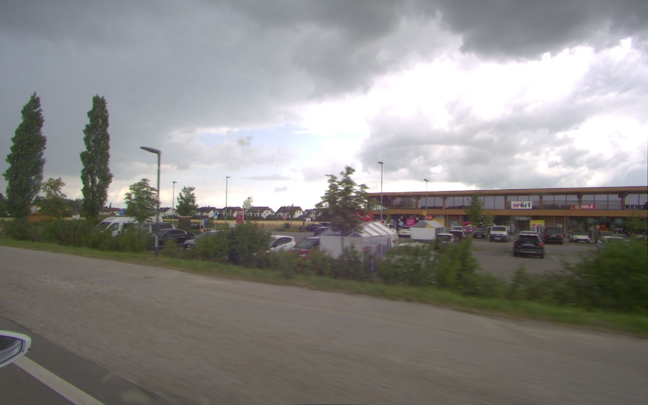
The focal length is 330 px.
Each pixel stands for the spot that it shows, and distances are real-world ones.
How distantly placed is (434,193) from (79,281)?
222 feet

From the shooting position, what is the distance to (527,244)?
23.3 metres

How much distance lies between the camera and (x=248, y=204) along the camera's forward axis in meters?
67.1

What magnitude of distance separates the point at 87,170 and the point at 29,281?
43.9 m

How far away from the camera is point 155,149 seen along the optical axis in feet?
40.5

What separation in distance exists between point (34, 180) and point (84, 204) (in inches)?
235

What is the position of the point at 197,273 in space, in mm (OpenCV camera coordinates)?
(-3768, 1837, 9839)

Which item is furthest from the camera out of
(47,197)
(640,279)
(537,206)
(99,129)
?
(537,206)

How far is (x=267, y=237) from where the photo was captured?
44.9 feet

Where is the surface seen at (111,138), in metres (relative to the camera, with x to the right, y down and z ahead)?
(-29.21, -9.29, 45.50)

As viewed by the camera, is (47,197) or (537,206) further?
(537,206)

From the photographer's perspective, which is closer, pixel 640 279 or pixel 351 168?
pixel 640 279

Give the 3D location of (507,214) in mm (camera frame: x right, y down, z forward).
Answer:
(31311, 967, 56808)

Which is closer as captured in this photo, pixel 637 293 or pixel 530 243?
pixel 637 293

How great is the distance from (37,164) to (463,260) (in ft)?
154

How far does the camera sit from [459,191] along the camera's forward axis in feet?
218

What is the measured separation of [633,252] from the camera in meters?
7.92

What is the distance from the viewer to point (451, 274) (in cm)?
1003

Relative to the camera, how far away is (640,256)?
7133 millimetres

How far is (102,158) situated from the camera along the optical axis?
4382 centimetres

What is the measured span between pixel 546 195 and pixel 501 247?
36610 millimetres

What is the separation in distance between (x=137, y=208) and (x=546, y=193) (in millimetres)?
66149

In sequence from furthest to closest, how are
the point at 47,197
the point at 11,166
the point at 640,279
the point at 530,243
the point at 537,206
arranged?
the point at 537,206 > the point at 11,166 > the point at 47,197 > the point at 530,243 > the point at 640,279
